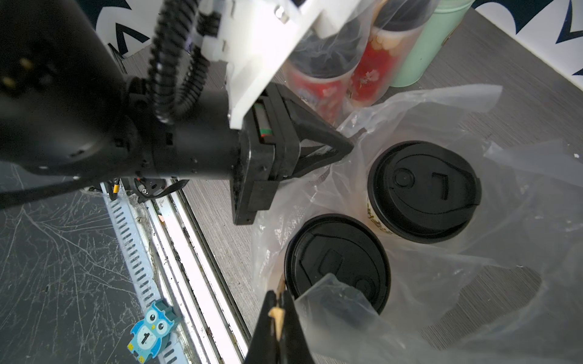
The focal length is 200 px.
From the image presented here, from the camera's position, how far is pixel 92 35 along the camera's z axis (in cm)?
7.6

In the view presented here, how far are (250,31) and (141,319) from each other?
42.0cm

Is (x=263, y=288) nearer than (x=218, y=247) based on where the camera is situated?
Yes

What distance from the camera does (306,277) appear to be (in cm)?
16.0

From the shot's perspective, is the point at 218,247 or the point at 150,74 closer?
the point at 150,74

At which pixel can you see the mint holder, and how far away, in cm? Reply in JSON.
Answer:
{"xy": [419, 53], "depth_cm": 33.5}

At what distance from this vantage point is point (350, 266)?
16.1 centimetres

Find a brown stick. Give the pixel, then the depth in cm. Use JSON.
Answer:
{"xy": [276, 313], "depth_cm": 7.8}

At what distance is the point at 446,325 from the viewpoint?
0.293 meters

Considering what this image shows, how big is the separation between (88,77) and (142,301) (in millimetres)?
383

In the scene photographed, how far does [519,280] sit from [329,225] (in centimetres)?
35.1

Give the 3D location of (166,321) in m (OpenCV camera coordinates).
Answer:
(-0.173, 0.196, 0.310)

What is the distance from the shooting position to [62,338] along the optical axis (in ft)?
1.112

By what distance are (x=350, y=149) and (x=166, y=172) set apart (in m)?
0.137

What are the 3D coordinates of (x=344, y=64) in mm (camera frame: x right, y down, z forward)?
(68, -118, 216)

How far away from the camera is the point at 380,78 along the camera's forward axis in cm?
31.3

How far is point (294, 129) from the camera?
127mm

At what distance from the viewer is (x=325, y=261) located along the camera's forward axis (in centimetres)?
16.1

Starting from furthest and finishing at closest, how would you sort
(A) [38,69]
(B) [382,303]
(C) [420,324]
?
(C) [420,324] → (B) [382,303] → (A) [38,69]
